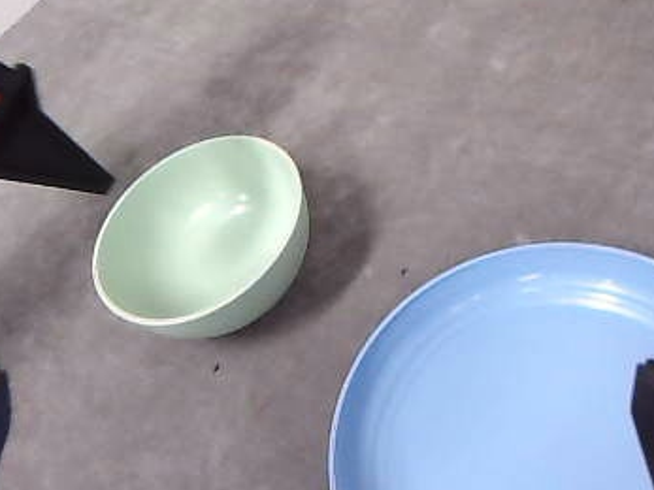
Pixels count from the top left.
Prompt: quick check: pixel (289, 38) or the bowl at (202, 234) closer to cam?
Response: bowl at (202, 234)

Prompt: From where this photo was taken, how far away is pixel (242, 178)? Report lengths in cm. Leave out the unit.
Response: 55.6

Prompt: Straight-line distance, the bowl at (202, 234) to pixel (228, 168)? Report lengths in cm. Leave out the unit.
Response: 4.7

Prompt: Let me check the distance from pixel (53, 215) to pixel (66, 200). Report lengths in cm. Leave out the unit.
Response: 1.5

